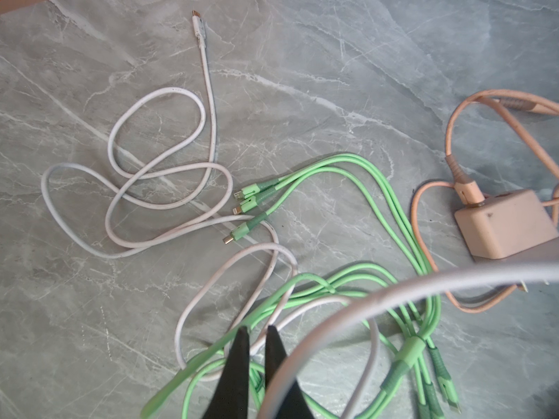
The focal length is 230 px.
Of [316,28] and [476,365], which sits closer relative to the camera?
[476,365]

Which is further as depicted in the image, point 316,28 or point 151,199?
point 316,28

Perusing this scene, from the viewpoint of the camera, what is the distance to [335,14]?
0.217 metres

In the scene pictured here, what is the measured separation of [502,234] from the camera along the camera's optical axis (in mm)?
168

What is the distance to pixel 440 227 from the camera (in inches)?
7.73

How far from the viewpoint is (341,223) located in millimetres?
195

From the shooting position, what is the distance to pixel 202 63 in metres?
0.206

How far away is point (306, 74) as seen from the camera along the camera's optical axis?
0.209 metres

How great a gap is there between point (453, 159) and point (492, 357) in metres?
0.137

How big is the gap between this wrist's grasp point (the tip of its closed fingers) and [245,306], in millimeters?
93

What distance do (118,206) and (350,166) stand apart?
0.200 meters

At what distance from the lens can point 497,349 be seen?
7.39 inches

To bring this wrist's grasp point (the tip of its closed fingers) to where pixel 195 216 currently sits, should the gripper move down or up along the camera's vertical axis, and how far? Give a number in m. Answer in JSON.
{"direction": "up", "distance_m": 0.043}

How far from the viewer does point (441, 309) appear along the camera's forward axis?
0.190m

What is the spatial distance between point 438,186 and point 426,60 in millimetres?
104

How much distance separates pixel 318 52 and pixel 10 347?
353 millimetres

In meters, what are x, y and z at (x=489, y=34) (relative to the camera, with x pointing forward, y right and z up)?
(0.217, 0.179, 0.141)

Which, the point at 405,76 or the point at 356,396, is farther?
the point at 405,76

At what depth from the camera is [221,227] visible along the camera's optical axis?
7.55 inches

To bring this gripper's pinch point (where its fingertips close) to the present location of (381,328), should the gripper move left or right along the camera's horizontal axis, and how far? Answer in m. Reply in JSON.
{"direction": "right", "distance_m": 0.084}

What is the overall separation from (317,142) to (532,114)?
174 millimetres

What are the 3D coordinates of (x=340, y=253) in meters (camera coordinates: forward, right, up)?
(0.192, 0.047, -0.033)

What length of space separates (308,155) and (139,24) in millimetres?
202

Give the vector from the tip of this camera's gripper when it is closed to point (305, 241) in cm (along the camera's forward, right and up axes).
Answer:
(9.7, 2.9, 2.5)

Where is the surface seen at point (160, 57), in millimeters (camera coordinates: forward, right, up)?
(208, -112, 133)
